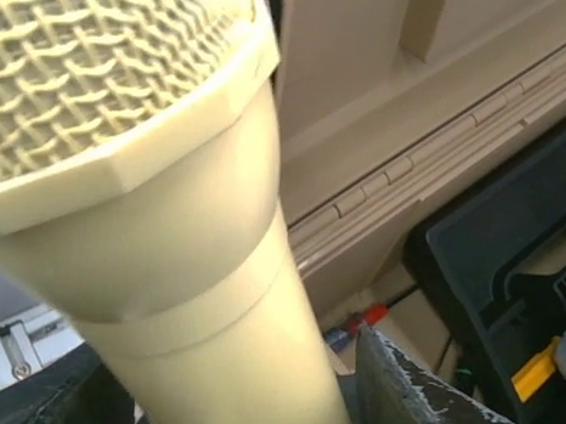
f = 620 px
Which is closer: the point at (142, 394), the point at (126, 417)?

The point at (142, 394) sits closer.

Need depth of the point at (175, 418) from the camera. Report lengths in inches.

The point at (175, 418) sits about 4.2 inches away.

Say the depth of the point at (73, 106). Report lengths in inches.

Roughly 2.7 inches.

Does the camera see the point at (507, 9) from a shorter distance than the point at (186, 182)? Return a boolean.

False

